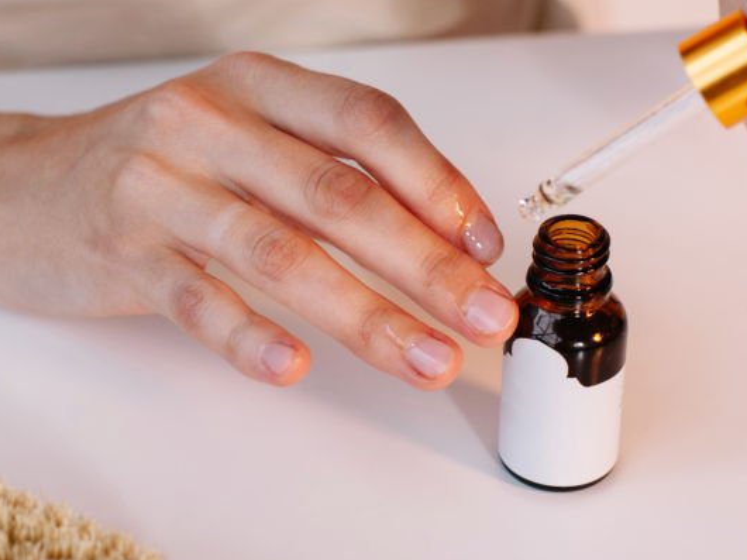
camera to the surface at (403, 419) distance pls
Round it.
It's about 22 in away.
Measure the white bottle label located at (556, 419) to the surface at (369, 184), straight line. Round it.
Just about 3 in.
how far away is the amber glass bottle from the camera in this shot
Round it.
Close to 20 in.
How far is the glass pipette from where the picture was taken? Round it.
About 18 in.
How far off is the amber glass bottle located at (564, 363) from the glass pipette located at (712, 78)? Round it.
About 3 in apart.
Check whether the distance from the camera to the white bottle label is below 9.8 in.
No.
